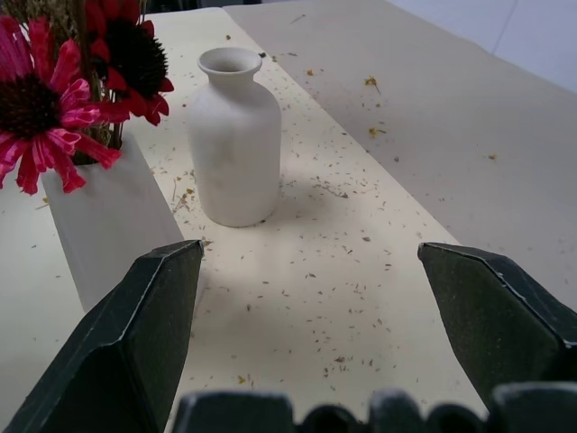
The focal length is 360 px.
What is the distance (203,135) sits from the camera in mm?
262

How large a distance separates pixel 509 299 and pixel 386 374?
0.200m

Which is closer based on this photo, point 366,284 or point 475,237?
point 366,284

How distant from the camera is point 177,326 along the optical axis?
0.078 meters

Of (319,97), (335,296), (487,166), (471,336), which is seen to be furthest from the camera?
(319,97)

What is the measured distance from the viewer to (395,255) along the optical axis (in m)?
0.317

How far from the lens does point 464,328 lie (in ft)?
0.270

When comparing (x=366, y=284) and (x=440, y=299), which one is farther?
(x=366, y=284)

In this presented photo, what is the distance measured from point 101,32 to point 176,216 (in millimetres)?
226

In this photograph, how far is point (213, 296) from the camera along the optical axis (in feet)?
0.905

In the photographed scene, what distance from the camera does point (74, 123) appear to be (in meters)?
0.118

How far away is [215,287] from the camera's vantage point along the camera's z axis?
0.282 m

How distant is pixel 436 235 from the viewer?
0.337 m

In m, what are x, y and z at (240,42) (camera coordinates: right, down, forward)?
(-0.080, -0.313, 0.642)

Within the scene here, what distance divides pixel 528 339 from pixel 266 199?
0.264m

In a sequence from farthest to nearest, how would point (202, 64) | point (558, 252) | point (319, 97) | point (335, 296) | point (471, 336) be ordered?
point (319, 97), point (558, 252), point (335, 296), point (202, 64), point (471, 336)

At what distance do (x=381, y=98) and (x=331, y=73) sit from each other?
0.100 metres

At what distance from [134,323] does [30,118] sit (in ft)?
0.311

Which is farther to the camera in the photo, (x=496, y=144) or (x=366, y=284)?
(x=496, y=144)

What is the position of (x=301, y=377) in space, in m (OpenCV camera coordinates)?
(0.012, 0.108, 0.238)

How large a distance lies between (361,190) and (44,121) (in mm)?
303

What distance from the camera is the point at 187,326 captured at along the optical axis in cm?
8.5

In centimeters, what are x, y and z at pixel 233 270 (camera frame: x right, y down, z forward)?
(-4.2, 4.5, 29.5)
